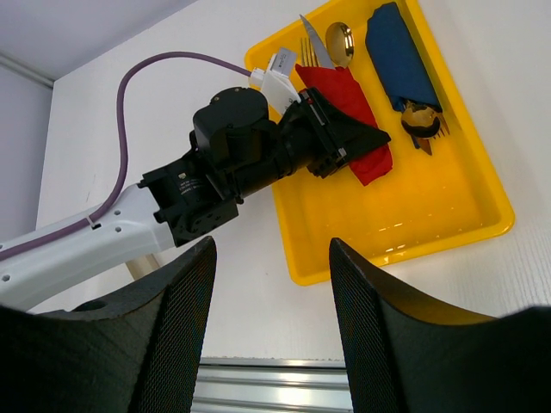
Horizontal alignment with the fork at (306, 53) requires moving which way, left or right? Answer: Right, as far as I can tell.
If the gripper moves 0.25 metres in the direction it points, is it still short of the fork at (306, 53), or not? (yes/no) Answer: Yes
